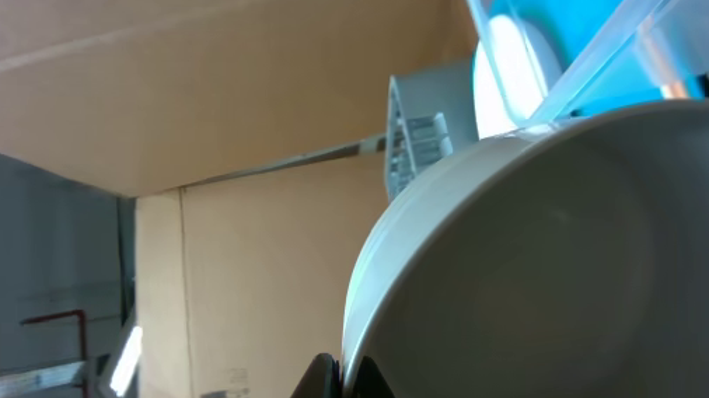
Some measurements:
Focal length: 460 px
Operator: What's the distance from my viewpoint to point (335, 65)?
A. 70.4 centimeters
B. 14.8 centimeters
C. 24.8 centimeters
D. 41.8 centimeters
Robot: A
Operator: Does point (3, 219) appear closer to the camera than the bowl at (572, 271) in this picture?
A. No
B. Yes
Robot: A
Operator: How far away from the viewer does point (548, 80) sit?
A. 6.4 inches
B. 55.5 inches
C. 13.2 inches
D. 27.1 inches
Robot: C
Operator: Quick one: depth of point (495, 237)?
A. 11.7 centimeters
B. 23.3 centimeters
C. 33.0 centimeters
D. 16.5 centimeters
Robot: A
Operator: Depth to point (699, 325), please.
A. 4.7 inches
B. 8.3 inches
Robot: A
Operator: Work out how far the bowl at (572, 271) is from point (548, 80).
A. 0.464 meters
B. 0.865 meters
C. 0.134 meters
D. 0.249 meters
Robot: D
